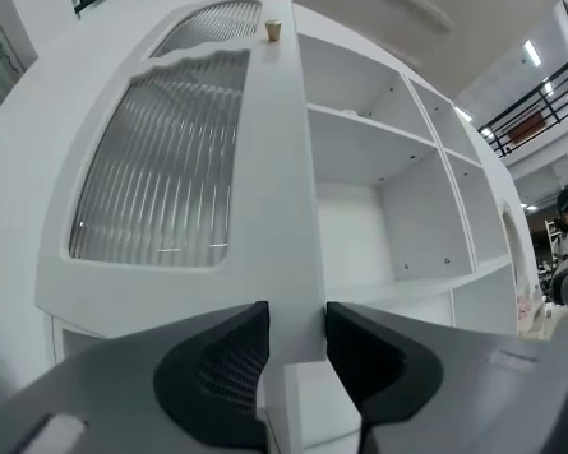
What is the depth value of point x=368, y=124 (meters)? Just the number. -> 0.312
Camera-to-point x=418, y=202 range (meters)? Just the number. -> 0.432
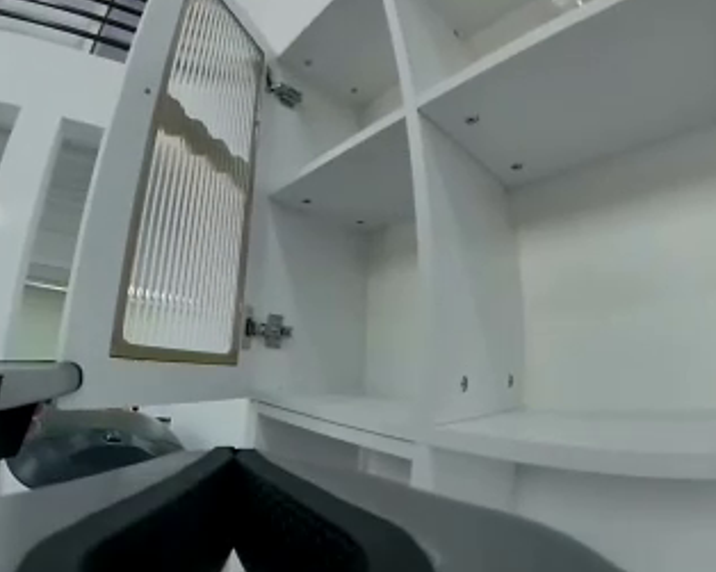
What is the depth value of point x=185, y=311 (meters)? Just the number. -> 0.341
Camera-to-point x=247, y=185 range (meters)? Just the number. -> 0.469
